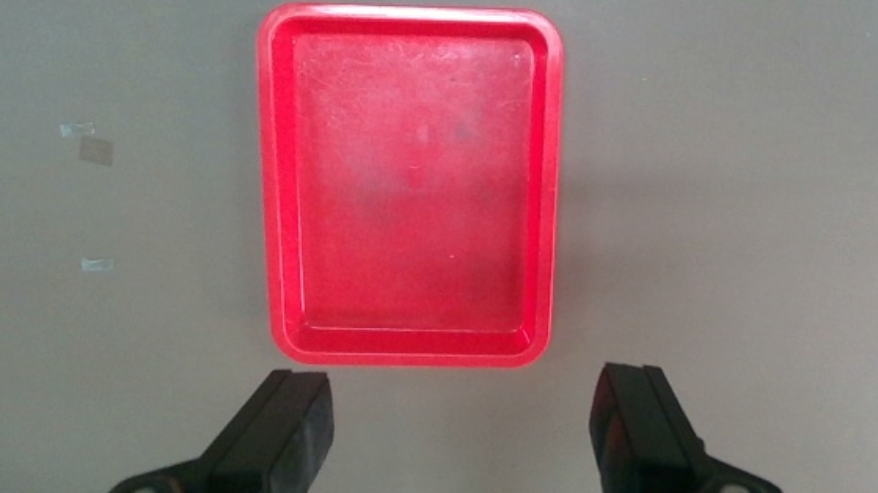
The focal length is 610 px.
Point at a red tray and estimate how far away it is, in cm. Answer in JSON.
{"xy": [410, 118], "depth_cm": 56.4}
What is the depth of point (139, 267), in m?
0.589
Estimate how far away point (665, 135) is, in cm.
57.5
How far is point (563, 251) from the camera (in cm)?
59.6
